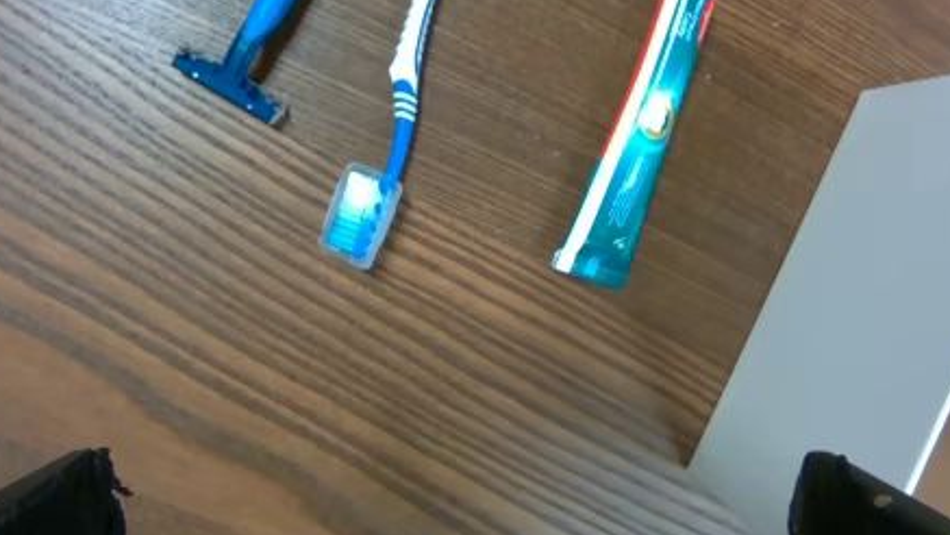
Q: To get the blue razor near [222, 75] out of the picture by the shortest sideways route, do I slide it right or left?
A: Left
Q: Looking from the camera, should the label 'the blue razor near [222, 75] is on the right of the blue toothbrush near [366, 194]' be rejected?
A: Yes
